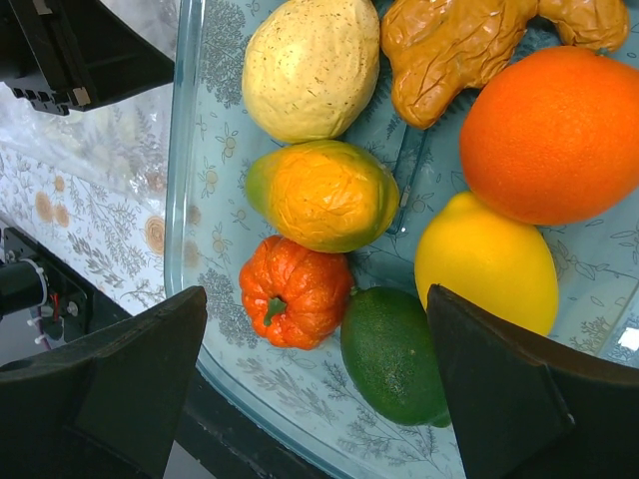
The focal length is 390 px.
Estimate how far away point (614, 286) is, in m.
0.206
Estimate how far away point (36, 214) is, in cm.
50.1
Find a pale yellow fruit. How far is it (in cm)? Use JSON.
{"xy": [312, 60], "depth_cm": 19.2}
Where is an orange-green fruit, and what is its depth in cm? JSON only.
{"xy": [322, 192], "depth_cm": 19.8}
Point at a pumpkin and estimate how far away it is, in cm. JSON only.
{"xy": [296, 286], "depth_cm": 24.5}
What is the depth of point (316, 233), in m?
0.206
